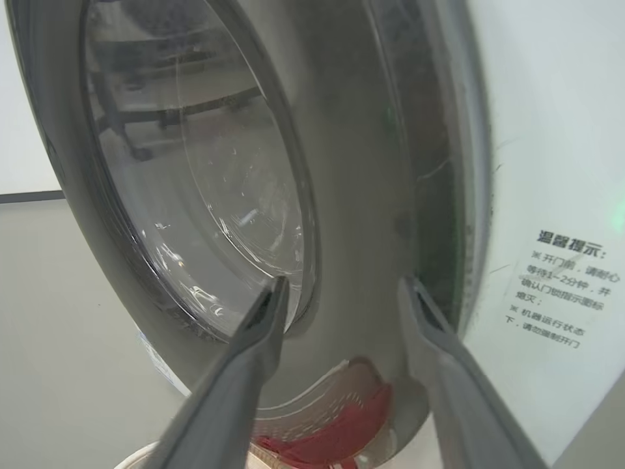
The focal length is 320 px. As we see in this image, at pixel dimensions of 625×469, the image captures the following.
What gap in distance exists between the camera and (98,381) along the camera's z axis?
25.64 inches

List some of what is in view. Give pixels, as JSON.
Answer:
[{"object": "printed notice", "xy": [568, 287]}]

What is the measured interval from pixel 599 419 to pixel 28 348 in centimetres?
118.6

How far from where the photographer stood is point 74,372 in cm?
66.9

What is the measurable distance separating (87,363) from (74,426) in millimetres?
149

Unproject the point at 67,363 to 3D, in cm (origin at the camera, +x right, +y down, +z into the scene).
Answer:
(-51.8, 27.2, 69.0)

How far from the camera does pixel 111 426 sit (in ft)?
1.86

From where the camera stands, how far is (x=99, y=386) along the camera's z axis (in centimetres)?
64.1

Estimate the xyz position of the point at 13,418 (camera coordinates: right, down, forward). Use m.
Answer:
(-0.538, 0.331, 0.578)

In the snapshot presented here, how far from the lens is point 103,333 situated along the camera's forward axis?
76.3cm

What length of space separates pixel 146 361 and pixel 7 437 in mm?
239

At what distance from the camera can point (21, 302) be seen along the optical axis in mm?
826

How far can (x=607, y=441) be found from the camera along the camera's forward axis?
0.52 metres

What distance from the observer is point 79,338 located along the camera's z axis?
2.459ft
